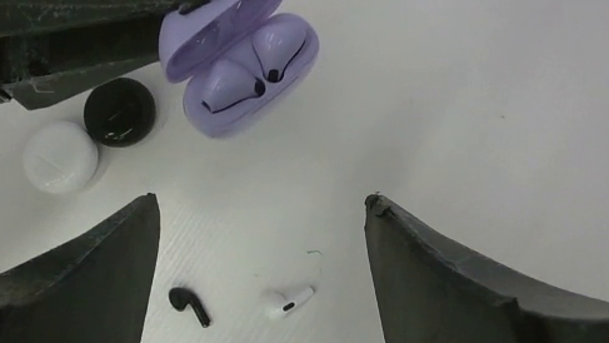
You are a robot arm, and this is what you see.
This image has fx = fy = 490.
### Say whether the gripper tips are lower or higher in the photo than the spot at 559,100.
lower

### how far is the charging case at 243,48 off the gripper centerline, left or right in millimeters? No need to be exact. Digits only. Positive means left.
5

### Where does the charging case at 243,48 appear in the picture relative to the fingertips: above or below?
above

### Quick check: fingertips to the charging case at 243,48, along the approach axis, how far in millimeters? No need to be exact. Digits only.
37

